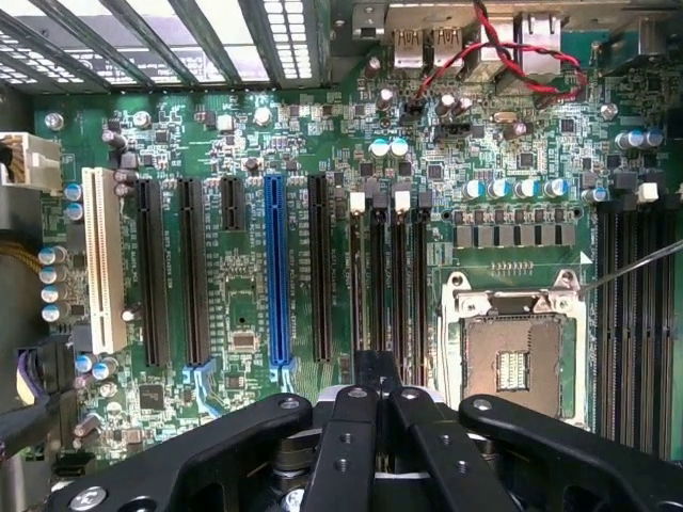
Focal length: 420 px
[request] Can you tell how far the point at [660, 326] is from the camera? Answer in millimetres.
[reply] 211
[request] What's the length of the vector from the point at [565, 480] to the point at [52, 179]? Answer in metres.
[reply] 0.228
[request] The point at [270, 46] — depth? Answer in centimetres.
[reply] 15.6
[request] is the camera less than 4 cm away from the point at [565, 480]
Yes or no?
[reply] No
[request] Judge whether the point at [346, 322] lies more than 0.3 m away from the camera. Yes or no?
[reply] No
